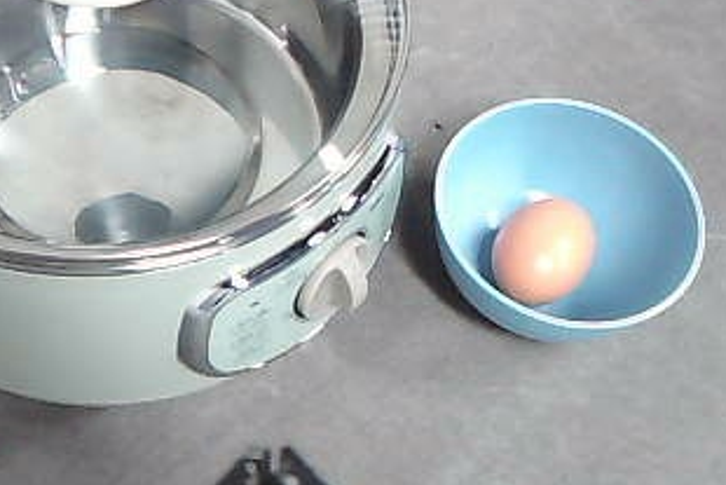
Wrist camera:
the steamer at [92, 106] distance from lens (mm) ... 509
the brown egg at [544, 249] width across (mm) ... 44
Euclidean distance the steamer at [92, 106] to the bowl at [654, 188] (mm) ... 265
